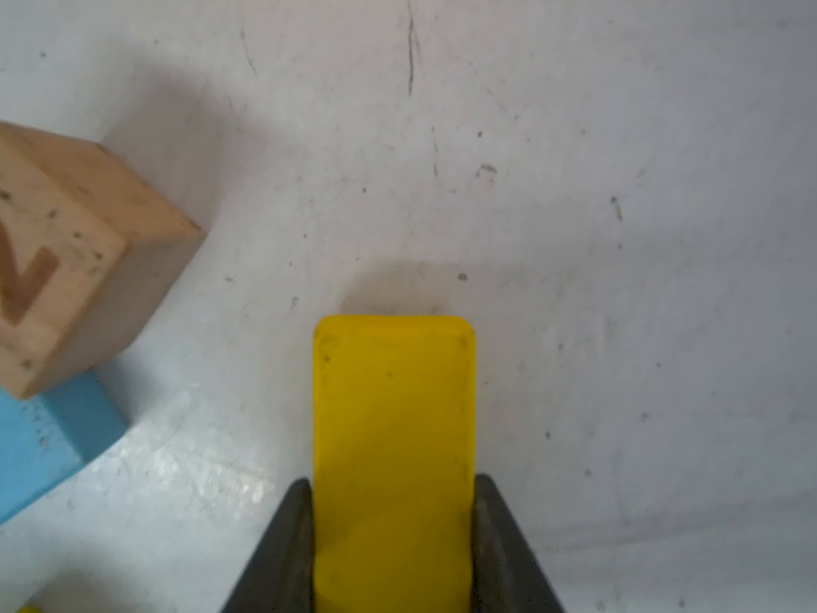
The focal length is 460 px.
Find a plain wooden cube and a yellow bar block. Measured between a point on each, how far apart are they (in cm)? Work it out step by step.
Plain wooden cube: at (40, 251), depth ≈ 7.1 cm
Yellow bar block: at (396, 368), depth ≈ 8.4 cm
Gap in the image plane ≈ 5.9 cm
Depth gap = 8.4 − 7.1 = 1.3 cm
Distance = √(gap in the image plane² + depth gap²) = √(5.9² + 1.3²) = 6.0 cm
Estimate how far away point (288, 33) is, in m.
0.097
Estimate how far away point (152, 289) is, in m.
0.091
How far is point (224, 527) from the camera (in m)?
0.104
